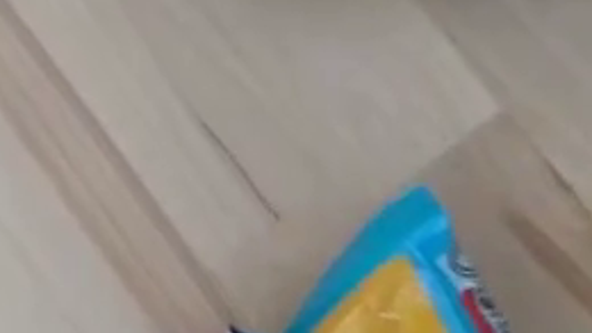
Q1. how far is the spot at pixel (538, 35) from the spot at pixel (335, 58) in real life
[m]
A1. 0.054

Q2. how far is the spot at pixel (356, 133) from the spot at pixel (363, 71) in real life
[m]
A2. 0.017

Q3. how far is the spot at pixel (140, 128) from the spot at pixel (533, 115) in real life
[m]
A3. 0.112

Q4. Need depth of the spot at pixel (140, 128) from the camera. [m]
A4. 0.223

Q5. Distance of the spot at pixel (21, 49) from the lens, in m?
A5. 0.232

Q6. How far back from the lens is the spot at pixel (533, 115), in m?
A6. 0.204

